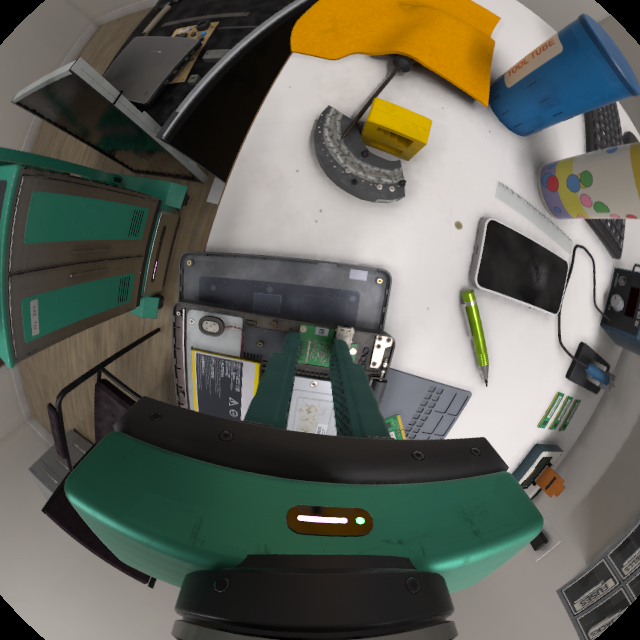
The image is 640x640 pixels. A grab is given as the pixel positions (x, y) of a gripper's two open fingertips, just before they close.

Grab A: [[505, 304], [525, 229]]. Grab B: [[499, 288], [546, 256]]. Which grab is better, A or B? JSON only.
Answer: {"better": "A", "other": "too_narrow"}

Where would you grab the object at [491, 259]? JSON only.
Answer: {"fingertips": [[516, 309], [531, 233]]}

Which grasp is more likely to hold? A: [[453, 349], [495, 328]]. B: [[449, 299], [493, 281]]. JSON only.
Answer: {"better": "A", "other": "off_balance"}

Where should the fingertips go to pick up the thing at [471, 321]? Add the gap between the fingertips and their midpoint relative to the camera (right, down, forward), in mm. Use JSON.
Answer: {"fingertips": [[462, 350], [489, 334]], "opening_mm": 38, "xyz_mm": [168, 24, 237]}

